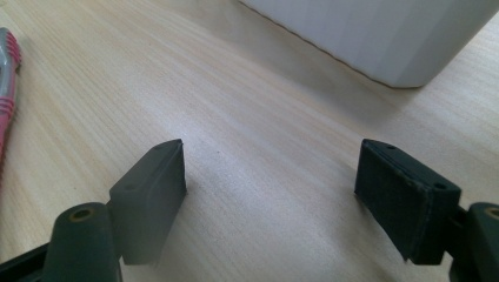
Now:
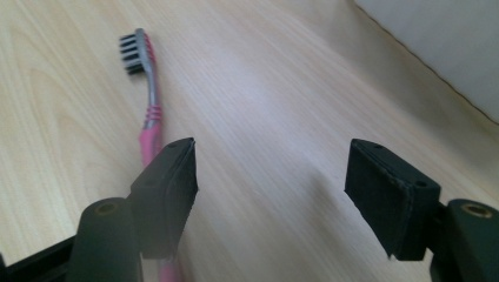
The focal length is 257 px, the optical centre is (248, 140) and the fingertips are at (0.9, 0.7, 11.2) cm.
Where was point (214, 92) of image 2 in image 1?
[85, 84]
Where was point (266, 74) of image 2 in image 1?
[145, 62]
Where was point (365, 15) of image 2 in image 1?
[246, 7]
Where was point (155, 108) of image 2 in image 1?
[4, 100]
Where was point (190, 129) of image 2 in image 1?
[49, 123]
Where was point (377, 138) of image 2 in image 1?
[262, 107]
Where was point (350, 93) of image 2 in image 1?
[232, 70]
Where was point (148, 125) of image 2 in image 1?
out of view
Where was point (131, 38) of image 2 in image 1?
out of view
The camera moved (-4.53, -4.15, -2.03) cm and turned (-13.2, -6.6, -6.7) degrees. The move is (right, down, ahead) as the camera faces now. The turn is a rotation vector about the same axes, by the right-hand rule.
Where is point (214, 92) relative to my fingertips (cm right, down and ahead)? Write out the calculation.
In image 1: (85, 84)
Lens distortion: small
Without the rotation = (85, 84) rotated by (13.2, 6.6, 6.7) degrees = (123, 5)
Shift in x = 123 − 214 = -91 px
Pixels from centre = 123 − 248 = -125 px
Depth = (focal length × move right − pixels from centre × move ahead) / shift = (257 × (-4.53) − (-125) × (-2.03)) / (-91) = (-1164.21 − 253.75) / (-91) = -1417.96 / (-91) = 15.6 cm
Right of the camera = (x − centre x) × depth / focal length = (214 − 248) × 15.6 / 257 = -2.1 cm
Down from the camera = (y − centre y) × depth / focal length = (92 − 140) × 15.6 / 257 = -2.9 cm
From the fingertips = (right, down, depth) − fingertips = (-2.1, -2.9, 15.6) − (0.9, 0.7, 11.2) = (-3.0, -3.6, 4.4) cm
Between the fingers? no
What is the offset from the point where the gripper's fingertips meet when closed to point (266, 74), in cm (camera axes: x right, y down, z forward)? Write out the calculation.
In image 1: (145, 62)
Lens distortion: small
Without the rotation = (145, 62) rotated by (13.2, 6.6, 6.7) degrees = (183, -15)
Shift in y = -15 − 74 = -89 px
Pixels from centre = -15 − 140 = -155 px
Depth = (focal length × move down − pixels from centre × move ahead) / shift = (257 × (-4.15) − (-155) × (-2.03)) / (-89) = (-1066.55 − 314.65) / (-89) = -1381.2 / (-89) = 15.5 cm
Right of the camera = (x − centre x) × depth / focal length = (266 − 248) × 15.5 / 257 = 1.1 cm
Down from the camera = (y − centre y) × depth / focal length = (74 − 140) × 15.5 / 257 = -4.0 cm
From the fingertips = (right, down, depth) − fingertips = (1.1, -4.0, 15.5) − (0.9, 0.7, 11.2) = (0.2, -4.7, 4.3) cm
Between the fingers? no
